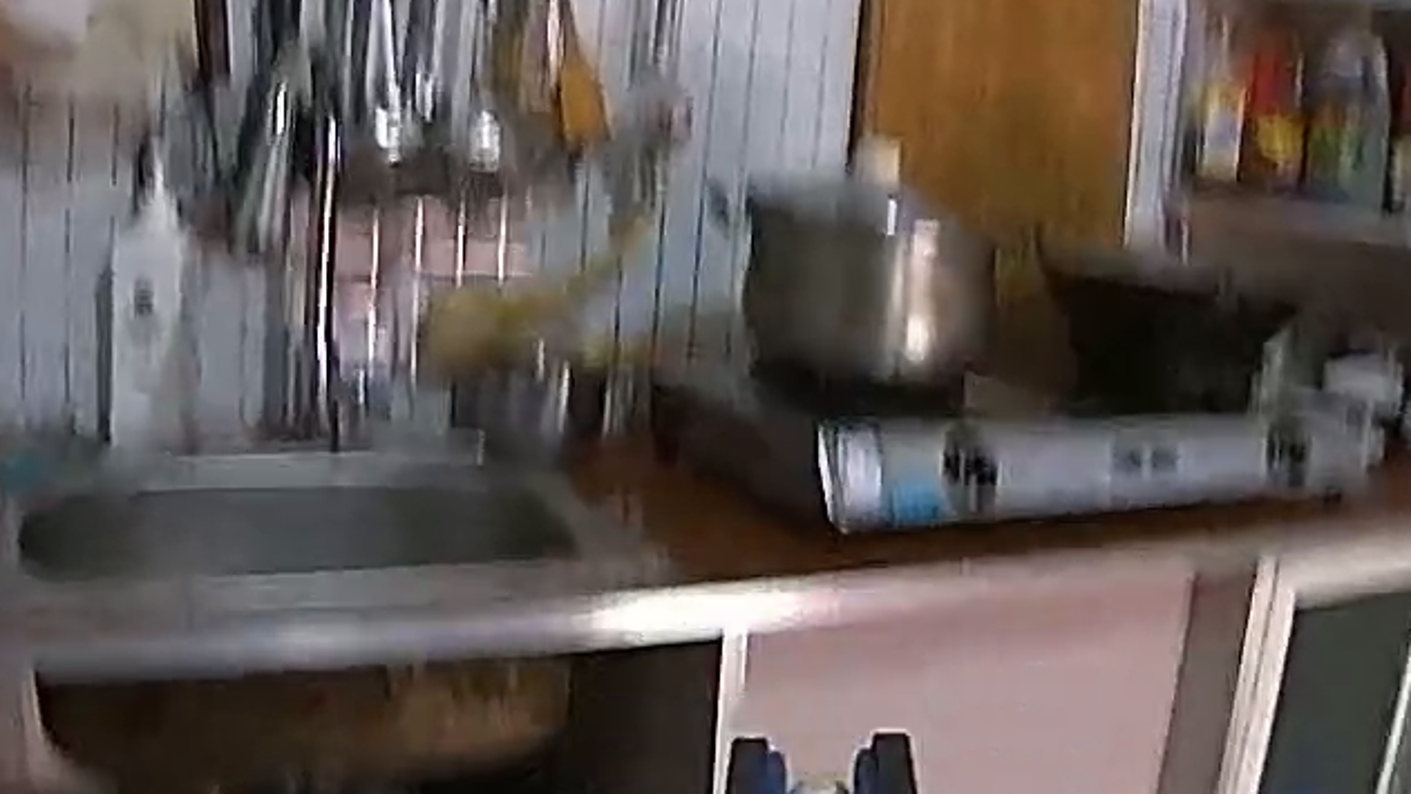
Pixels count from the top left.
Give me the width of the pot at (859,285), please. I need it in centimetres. 23.5
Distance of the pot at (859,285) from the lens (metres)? 1.241
